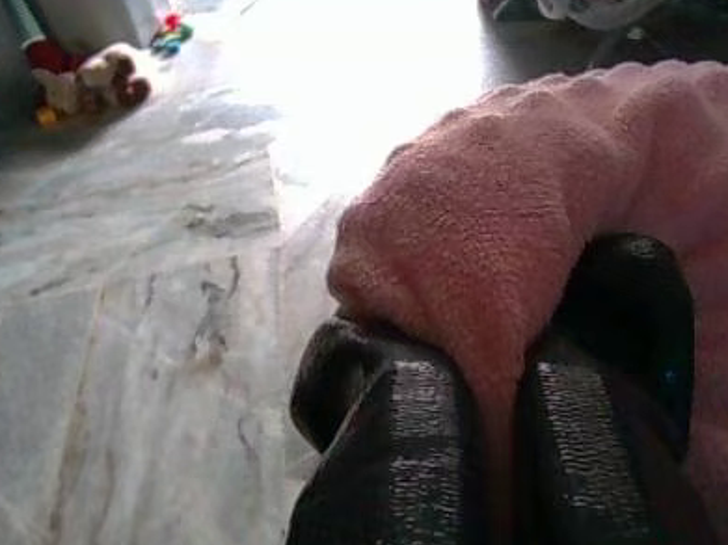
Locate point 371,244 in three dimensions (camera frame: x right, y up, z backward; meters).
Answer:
(0.001, 0.003, -0.091)

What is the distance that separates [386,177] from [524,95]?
0.026 meters

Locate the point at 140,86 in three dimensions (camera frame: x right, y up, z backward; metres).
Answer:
(-0.475, 0.398, -1.699)

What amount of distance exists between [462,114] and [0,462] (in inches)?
43.00

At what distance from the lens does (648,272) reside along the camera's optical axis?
3.57 inches

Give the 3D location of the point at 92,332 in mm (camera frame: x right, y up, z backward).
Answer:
(-410, -92, -1196)

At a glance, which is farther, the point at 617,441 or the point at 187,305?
the point at 187,305

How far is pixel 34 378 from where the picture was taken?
114.8 cm

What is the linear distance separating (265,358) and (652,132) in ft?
3.324

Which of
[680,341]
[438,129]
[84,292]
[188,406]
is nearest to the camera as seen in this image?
[680,341]

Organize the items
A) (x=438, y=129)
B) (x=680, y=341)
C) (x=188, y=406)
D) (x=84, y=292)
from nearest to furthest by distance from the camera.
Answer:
(x=680, y=341)
(x=438, y=129)
(x=188, y=406)
(x=84, y=292)

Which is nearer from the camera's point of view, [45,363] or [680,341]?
[680,341]

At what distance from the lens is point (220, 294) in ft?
3.957

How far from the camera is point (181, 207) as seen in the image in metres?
1.393

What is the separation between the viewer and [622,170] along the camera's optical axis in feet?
0.324

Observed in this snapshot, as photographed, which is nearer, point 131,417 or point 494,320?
point 494,320

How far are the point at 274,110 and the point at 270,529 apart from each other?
3.037 feet

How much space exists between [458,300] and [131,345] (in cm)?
114.2

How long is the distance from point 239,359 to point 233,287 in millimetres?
155

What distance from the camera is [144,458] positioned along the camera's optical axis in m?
1.007

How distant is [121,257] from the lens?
131.4 centimetres

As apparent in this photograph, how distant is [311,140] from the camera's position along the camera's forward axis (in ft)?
4.840

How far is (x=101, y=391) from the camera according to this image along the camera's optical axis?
1105 mm
